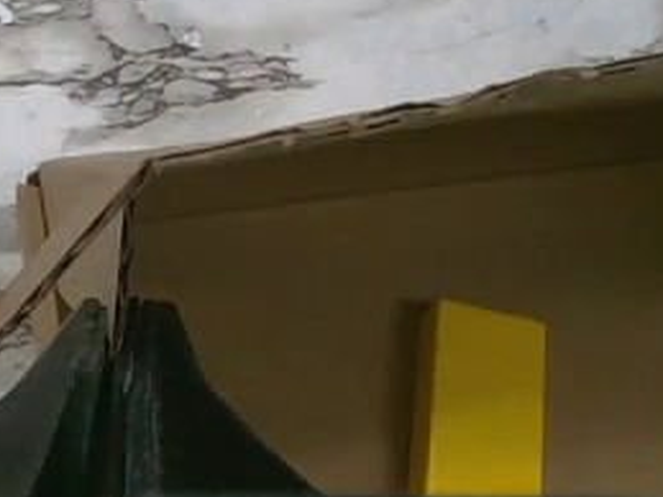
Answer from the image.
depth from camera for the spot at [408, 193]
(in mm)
285

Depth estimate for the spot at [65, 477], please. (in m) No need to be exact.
0.08

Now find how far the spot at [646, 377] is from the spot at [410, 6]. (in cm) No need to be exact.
13

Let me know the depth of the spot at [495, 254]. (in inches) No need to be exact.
11

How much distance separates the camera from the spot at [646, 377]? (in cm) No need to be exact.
29

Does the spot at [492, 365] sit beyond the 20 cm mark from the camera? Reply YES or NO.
YES

